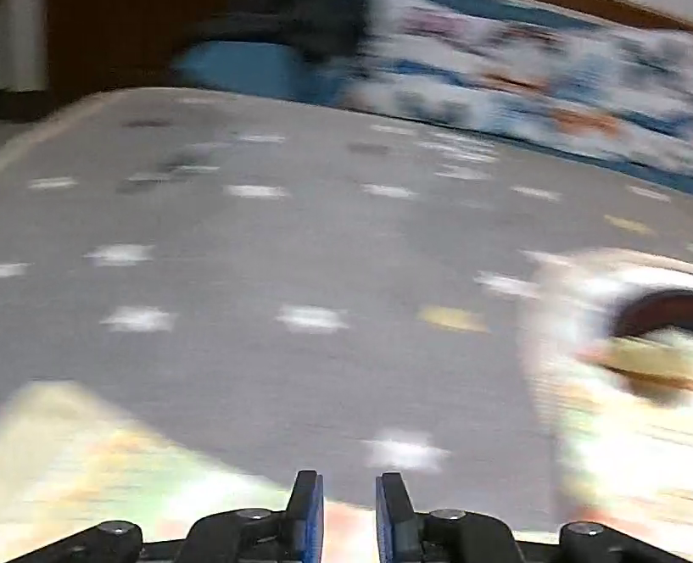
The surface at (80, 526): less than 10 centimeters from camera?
nope
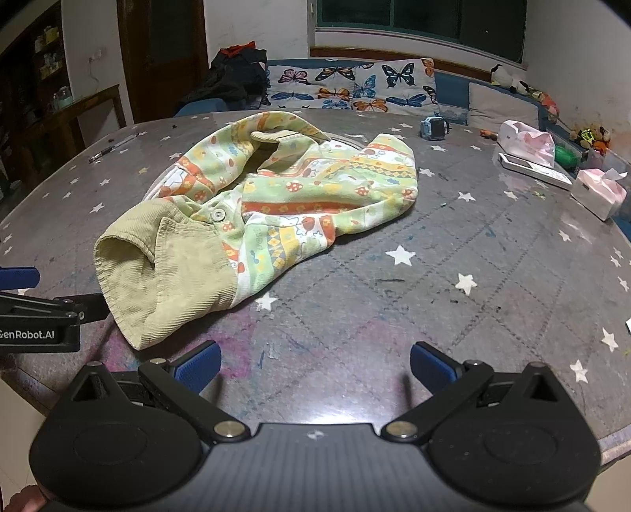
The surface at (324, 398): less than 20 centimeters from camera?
yep
